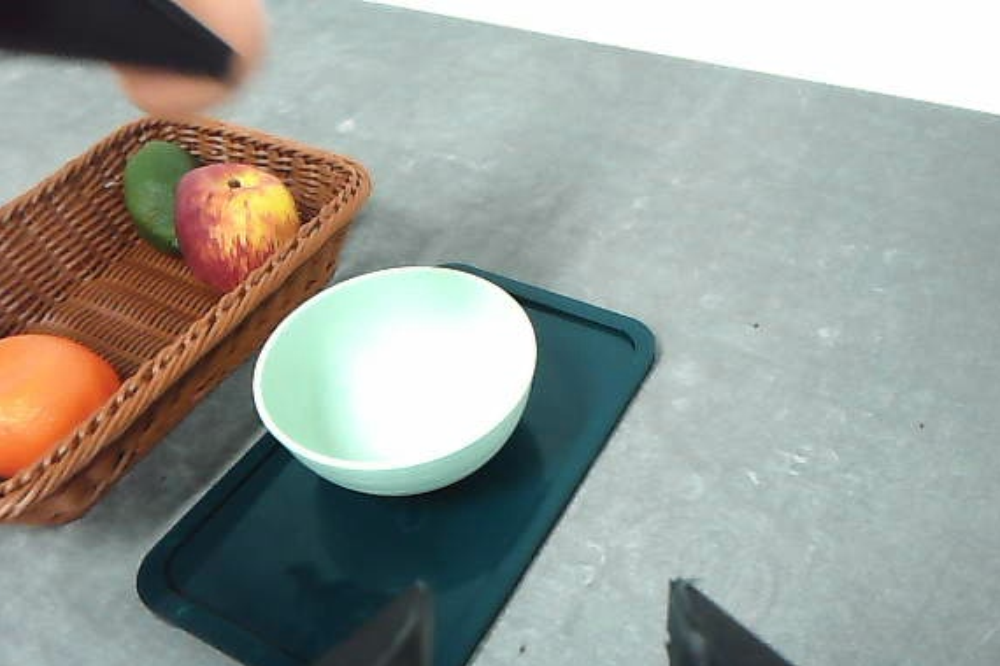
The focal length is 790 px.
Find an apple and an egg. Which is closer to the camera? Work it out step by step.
Apple: pixel (234, 209), depth ≈ 44.2 cm
Egg: pixel (158, 92), depth ≈ 22.1 cm
Compare the depths: 22.1 < 44.2
Closer: egg
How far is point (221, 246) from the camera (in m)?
0.444
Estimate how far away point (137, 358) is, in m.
0.464
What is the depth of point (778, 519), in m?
0.382
